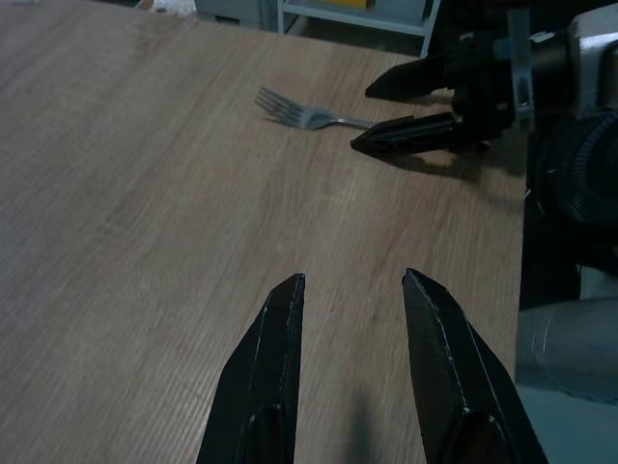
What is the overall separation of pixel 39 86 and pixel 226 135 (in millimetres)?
172

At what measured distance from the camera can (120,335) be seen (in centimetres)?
22.1

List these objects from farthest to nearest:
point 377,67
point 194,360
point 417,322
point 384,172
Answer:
1. point 377,67
2. point 384,172
3. point 194,360
4. point 417,322

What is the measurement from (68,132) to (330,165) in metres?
0.206

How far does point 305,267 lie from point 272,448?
183 millimetres

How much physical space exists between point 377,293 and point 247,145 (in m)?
0.150

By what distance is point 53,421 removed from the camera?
19.7 cm

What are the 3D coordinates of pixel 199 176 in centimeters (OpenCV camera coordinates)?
(-8.2, -3.8, 28.6)

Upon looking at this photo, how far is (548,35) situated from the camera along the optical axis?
0.253 m

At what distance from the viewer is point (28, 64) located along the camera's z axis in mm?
346

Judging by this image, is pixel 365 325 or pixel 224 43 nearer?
pixel 365 325

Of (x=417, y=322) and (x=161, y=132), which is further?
(x=161, y=132)

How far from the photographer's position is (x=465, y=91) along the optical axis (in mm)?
261

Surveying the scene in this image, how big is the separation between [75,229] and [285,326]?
0.769 feet

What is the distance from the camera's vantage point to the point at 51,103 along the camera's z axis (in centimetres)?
32.2

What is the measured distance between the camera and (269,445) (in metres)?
0.064

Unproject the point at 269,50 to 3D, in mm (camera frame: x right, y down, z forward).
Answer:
(-39, -163, 359)

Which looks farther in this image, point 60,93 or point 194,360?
point 60,93

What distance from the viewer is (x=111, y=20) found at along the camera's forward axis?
377 millimetres

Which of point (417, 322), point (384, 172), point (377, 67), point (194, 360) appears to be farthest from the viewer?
point (377, 67)

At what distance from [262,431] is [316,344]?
0.160m

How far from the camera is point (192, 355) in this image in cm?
21.6

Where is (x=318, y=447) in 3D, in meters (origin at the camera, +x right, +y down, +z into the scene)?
(0.003, 0.106, 0.191)
